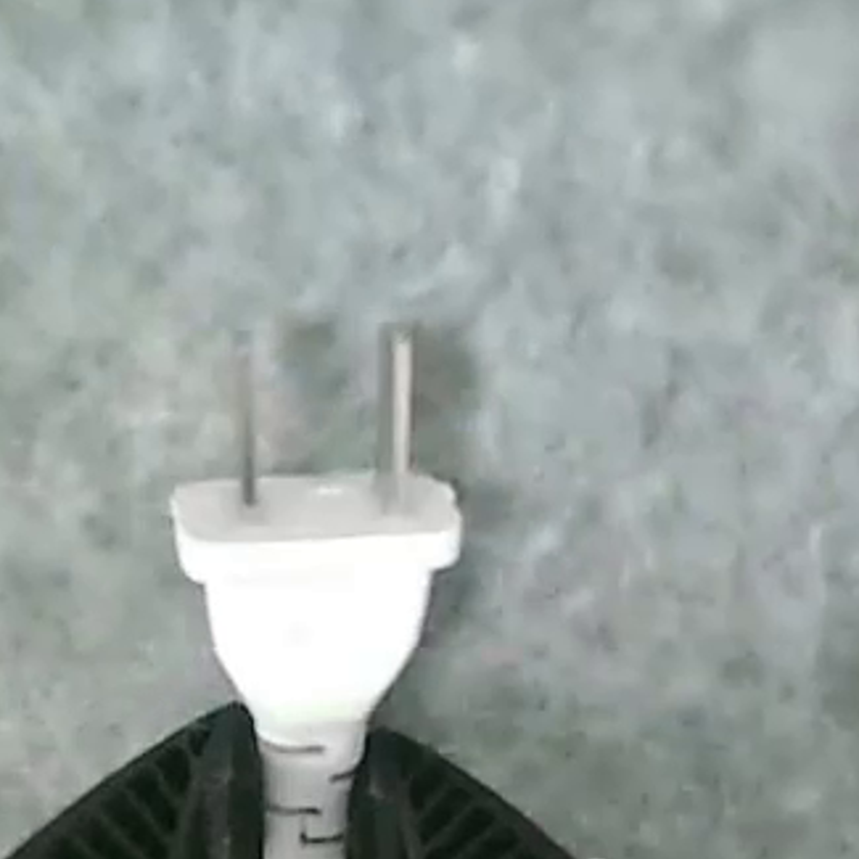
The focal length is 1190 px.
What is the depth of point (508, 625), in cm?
11.8
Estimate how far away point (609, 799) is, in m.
0.128
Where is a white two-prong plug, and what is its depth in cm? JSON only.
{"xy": [315, 564], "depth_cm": 10.0}
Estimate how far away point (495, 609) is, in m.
0.117
